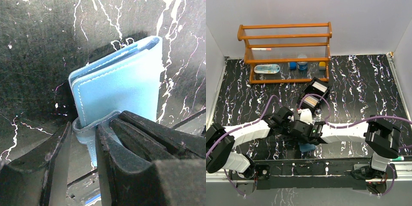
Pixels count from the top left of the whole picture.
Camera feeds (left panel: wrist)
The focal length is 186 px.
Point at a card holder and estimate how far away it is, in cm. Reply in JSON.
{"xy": [121, 86], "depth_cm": 13.1}
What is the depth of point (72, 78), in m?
0.12
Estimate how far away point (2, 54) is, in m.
0.10
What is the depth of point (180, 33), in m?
0.16
